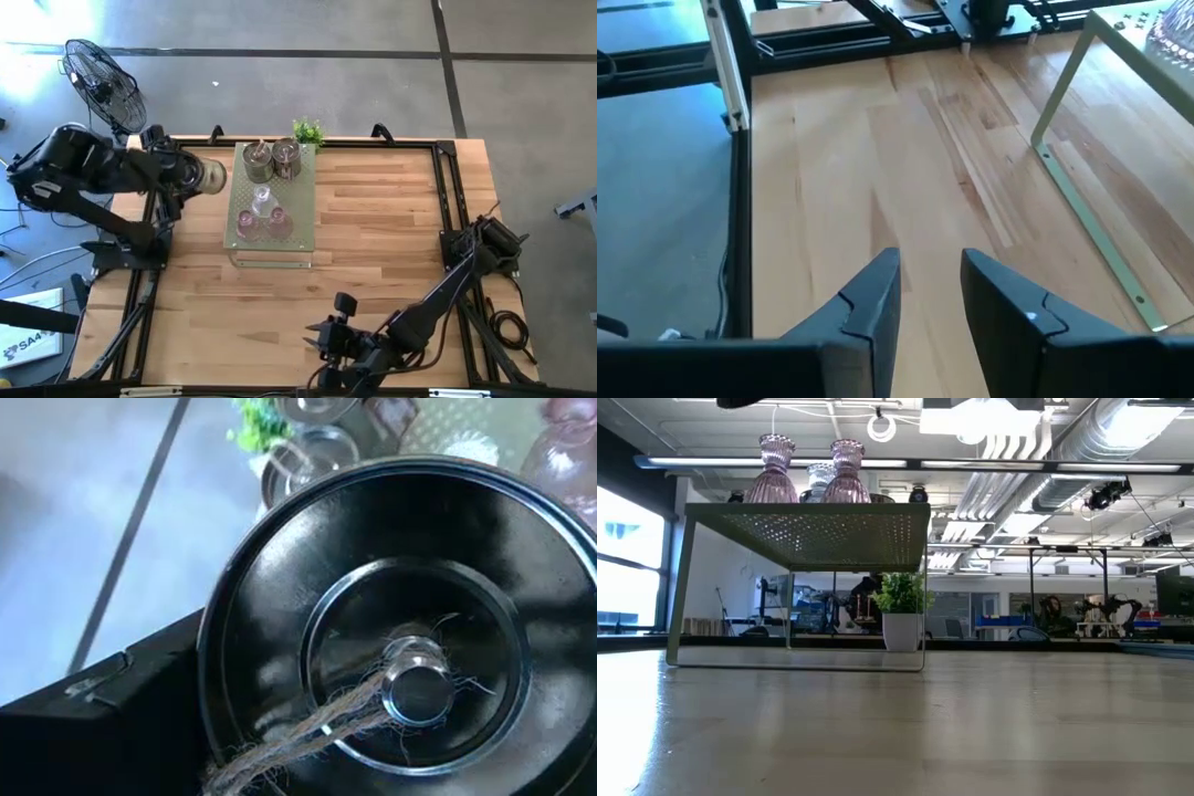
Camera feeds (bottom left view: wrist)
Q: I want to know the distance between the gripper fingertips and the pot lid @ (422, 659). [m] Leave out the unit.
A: 0.035
